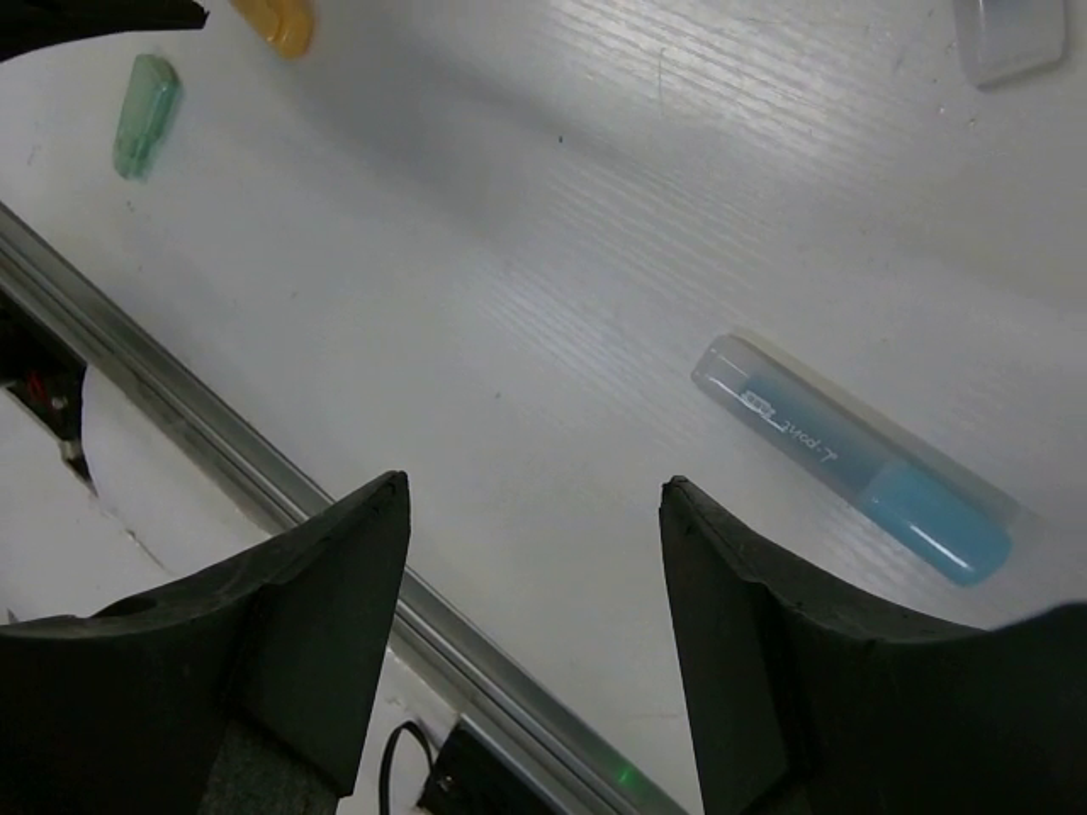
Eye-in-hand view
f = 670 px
Q: Would the blue marker make it through a 5 centimetres-wide passage?
A: yep
Q: What's the span of the blue marker along its longest direction? Don't use digits.
A: twelve centimetres
Q: Can you tell how far the blue marker is from the camera? Don't use digits.
A: twenty-two centimetres
